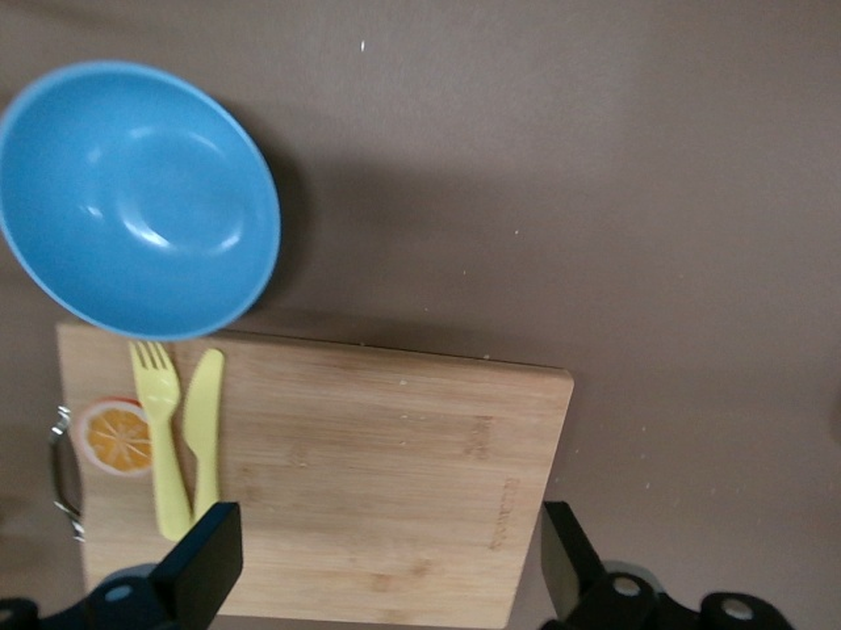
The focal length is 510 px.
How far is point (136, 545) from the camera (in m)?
0.367
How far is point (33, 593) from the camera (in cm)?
39.2
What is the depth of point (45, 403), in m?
0.336
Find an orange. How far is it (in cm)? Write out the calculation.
Location: (112, 429)
Endpoints: (78, 437), (149, 437)
Size in the image = 149 - 78 = 71 px
Actual size ≈ 4.6 cm
Depth = focal length · actual size / size in the image = 510 · 4.6 / 71 = 33.0 cm
